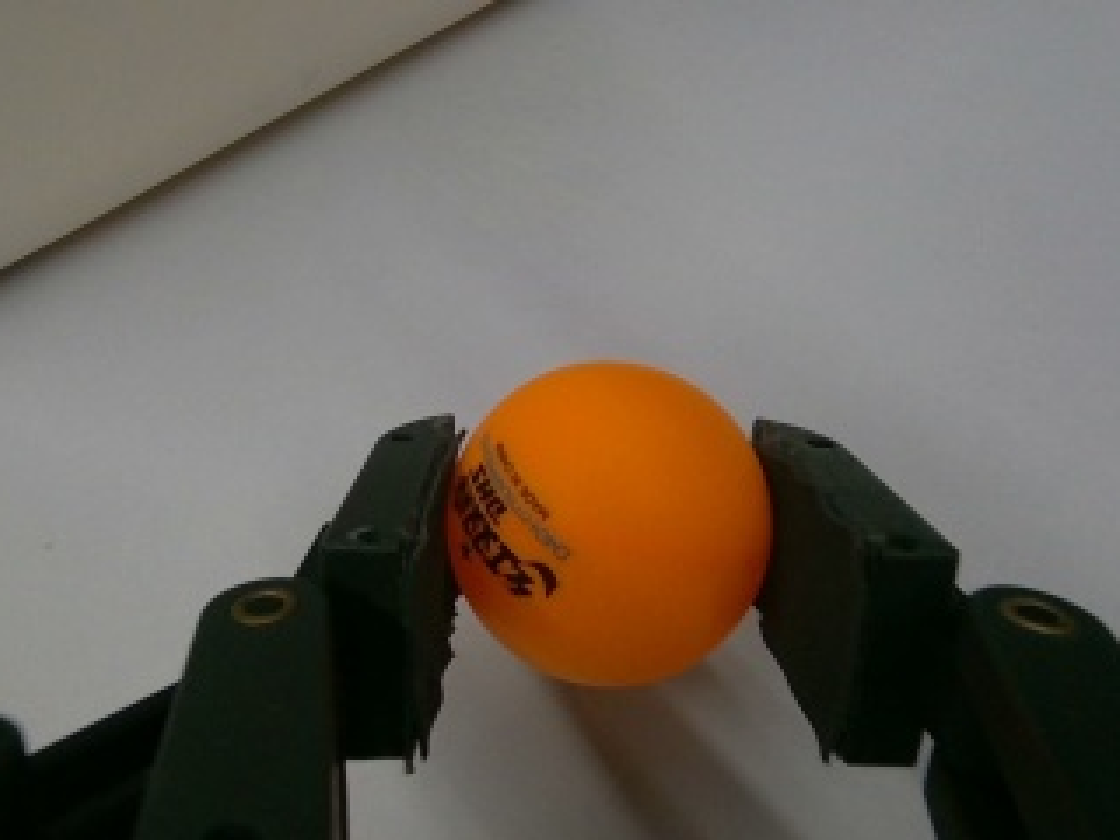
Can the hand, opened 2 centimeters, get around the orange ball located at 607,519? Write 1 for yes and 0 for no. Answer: 0
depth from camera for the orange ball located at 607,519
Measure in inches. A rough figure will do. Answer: 3 inches.
